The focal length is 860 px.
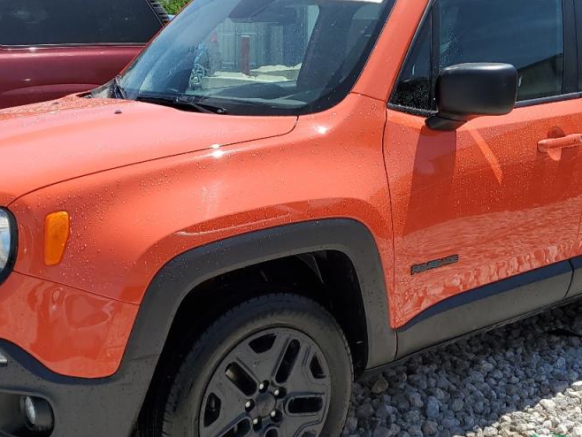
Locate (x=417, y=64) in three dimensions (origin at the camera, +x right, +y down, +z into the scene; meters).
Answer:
(0.47, -0.58, 3.22)

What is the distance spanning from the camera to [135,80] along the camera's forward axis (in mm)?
3842

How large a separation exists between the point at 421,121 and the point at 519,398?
5.01 feet

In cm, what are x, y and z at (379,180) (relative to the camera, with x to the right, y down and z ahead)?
(31, -13, 302)

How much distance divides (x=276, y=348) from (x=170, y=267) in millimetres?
531

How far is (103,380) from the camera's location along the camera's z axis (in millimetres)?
2536

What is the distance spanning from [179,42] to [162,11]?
370 centimetres

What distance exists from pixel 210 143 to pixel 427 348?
4.07 ft

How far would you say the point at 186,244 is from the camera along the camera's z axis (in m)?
2.58

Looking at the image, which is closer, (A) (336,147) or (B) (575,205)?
(A) (336,147)

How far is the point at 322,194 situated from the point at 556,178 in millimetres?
1272

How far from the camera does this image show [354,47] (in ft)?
10.5

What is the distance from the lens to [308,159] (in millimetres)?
2884

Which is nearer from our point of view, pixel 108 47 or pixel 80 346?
pixel 80 346

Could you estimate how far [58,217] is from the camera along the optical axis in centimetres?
249

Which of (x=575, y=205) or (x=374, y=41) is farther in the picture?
(x=575, y=205)

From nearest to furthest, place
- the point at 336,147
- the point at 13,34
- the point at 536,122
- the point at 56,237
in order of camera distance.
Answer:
1. the point at 56,237
2. the point at 336,147
3. the point at 536,122
4. the point at 13,34

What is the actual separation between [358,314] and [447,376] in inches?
49.1

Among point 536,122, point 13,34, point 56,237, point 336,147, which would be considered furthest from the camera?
point 13,34

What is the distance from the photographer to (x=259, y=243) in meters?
2.71

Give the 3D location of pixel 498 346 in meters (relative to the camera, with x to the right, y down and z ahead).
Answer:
(1.09, 0.67, 4.51)

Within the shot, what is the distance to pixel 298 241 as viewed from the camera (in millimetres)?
2793

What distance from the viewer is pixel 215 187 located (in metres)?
2.68
